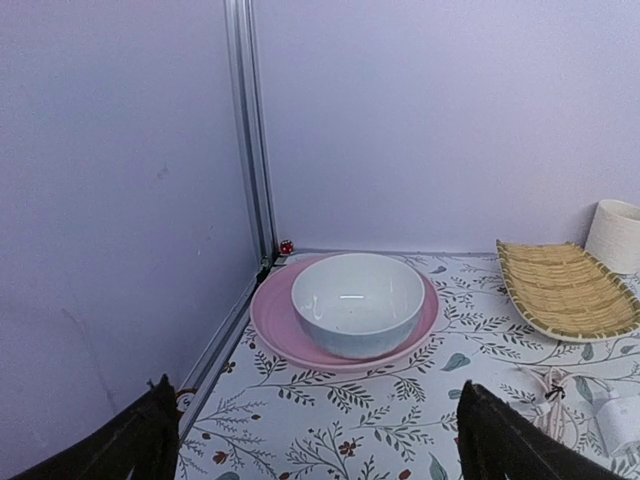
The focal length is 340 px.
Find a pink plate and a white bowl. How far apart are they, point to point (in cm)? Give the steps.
Pink plate: at (272, 312), depth ≈ 34.5 cm
White bowl: at (358, 302), depth ≈ 32.7 cm
Offset across the image ≈ 8.8 cm
Depth offset = 34.5 − 32.7 = 1.8 cm
Distance = √(offset across the image² + depth offset²) = √(8.8² + 1.8²) = 9.0 cm
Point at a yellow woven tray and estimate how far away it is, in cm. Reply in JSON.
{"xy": [570, 297], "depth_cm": 32.7}
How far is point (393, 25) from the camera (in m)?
0.384
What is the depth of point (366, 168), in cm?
47.5
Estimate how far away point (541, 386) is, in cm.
23.8
